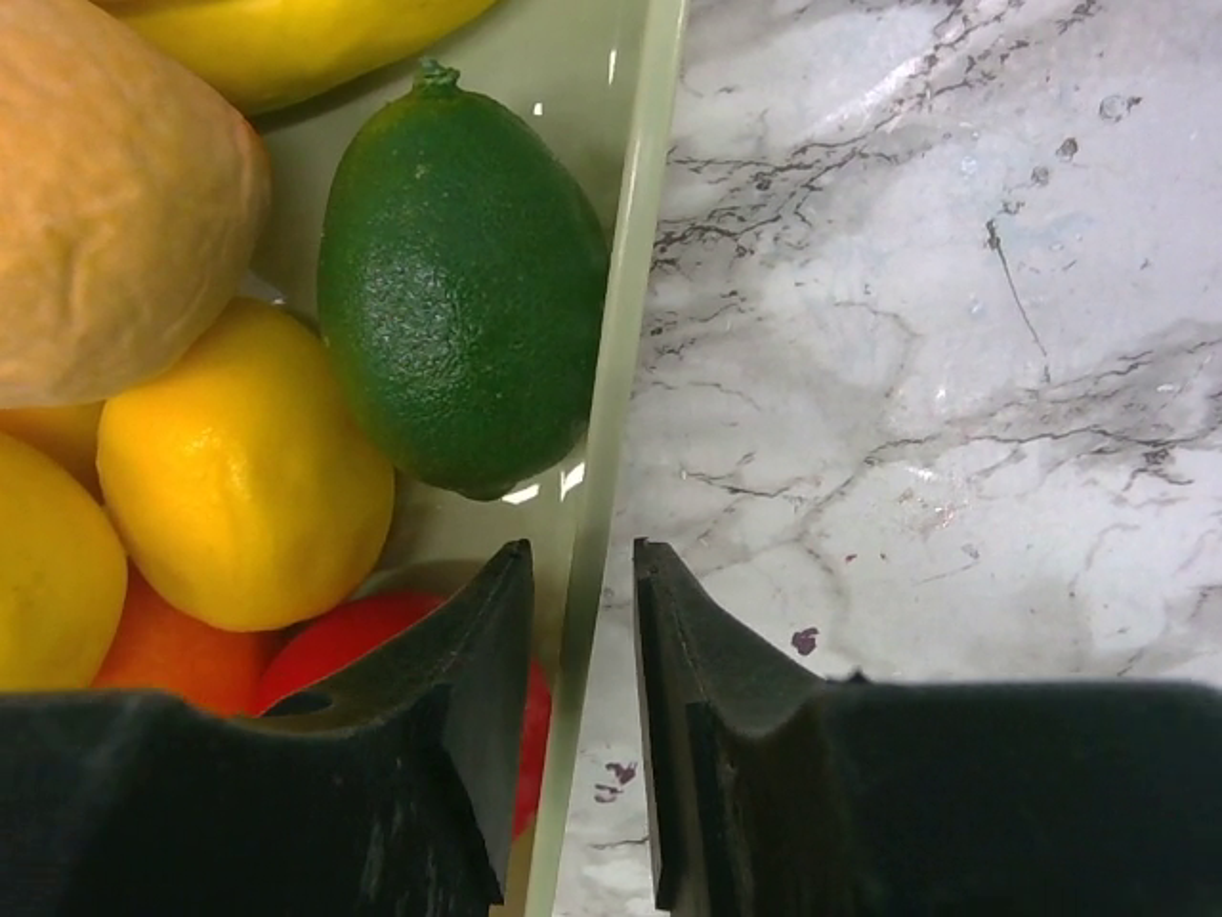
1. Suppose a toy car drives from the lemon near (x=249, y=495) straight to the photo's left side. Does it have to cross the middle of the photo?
No
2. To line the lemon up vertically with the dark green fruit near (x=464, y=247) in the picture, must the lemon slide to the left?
No
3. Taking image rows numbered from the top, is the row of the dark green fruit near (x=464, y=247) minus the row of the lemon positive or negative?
Negative
